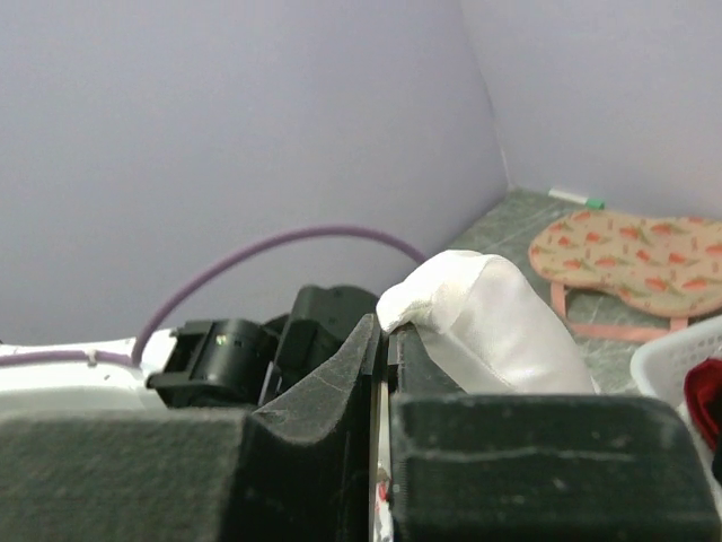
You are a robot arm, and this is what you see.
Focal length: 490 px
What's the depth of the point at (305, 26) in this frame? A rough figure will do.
The point at (305, 26) sits about 28in away.
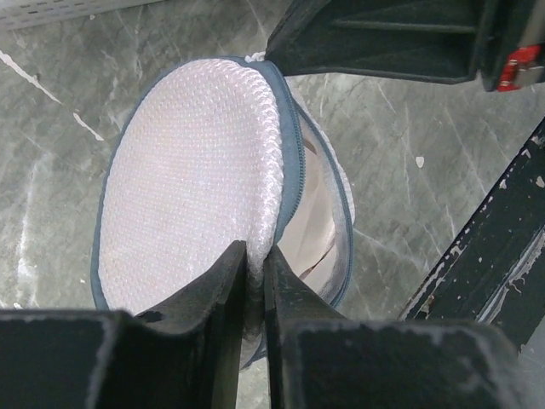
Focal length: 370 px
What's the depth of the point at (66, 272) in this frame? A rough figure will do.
The point at (66, 272) sits about 11in away.
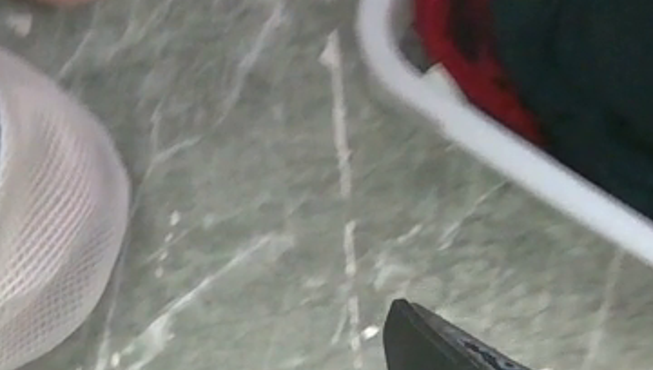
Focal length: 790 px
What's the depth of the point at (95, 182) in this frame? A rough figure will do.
The point at (95, 182) sits about 13in away.
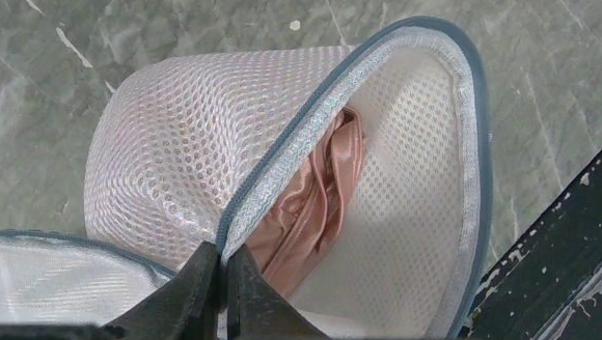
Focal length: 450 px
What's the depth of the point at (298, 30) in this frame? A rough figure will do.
The point at (298, 30) sits about 12in away.
